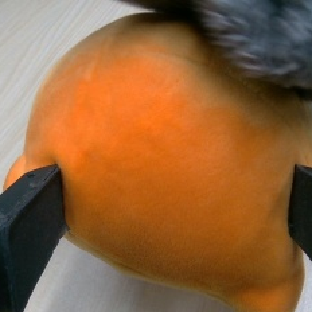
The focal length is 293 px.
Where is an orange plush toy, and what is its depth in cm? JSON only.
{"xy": [174, 154], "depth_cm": 7.9}
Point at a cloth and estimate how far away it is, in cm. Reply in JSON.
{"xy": [296, 41], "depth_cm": 8.0}
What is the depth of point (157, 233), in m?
0.08
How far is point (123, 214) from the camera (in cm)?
8.4
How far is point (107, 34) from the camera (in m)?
0.09
